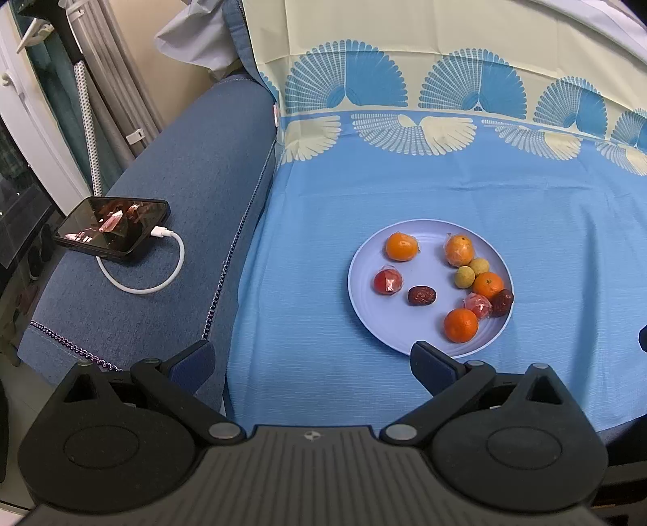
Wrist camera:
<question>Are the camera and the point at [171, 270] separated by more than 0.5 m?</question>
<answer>No.</answer>
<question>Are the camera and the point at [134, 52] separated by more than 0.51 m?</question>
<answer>Yes.</answer>
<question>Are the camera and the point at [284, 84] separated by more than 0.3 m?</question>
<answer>Yes.</answer>
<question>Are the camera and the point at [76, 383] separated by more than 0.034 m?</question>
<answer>Yes.</answer>
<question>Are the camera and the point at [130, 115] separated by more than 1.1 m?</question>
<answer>No.</answer>
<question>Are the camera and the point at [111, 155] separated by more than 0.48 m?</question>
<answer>Yes.</answer>
